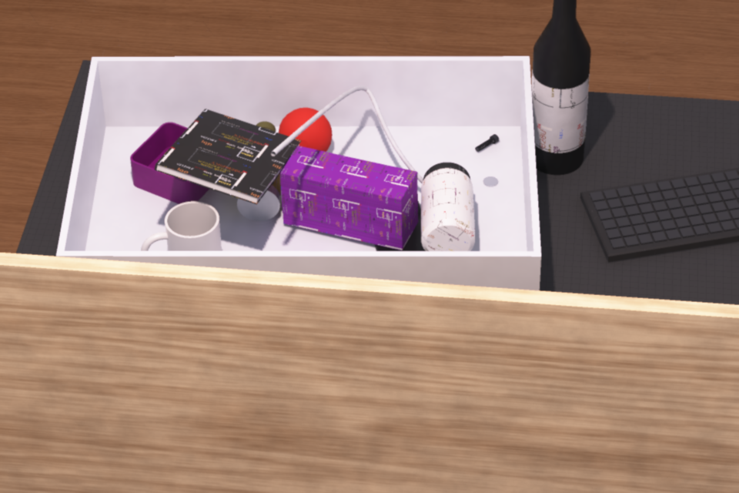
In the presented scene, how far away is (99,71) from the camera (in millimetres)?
2997

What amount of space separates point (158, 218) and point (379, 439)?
0.536 metres

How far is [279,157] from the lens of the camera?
9.394 feet

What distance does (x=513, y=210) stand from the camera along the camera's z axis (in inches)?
115.03

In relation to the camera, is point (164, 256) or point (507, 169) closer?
point (164, 256)

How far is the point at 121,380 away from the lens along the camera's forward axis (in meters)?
2.544

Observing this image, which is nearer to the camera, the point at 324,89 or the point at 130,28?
the point at 324,89

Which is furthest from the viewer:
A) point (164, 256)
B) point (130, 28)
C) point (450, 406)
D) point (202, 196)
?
point (130, 28)

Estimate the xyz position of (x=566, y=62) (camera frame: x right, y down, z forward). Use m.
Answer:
(0.257, -0.240, 2.849)

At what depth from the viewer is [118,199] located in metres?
2.950

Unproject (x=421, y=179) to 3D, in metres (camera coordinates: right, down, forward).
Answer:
(0.069, -0.090, 2.907)

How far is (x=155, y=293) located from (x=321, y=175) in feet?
1.506

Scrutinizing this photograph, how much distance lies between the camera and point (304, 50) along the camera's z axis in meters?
4.477

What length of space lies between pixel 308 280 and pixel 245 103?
0.671 m

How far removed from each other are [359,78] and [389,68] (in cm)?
4.4

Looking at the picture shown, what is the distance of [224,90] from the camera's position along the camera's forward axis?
3016 mm

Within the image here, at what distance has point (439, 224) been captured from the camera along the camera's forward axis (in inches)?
109.38
